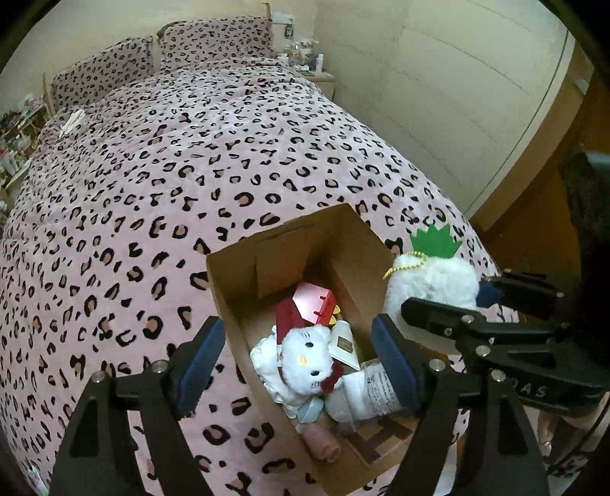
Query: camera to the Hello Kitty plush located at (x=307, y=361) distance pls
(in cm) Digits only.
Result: 20.9
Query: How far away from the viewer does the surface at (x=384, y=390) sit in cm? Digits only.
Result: 18.9
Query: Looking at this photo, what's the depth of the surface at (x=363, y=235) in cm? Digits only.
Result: 25.0
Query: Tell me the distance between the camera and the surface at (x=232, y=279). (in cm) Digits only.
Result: 25.5
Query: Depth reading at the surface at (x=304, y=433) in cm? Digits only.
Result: 21.9
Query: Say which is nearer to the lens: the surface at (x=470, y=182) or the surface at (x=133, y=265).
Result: surface at (x=133, y=265)
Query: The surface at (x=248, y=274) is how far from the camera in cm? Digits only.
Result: 26.2
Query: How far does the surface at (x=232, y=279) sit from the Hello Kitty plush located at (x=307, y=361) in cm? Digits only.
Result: 12.0
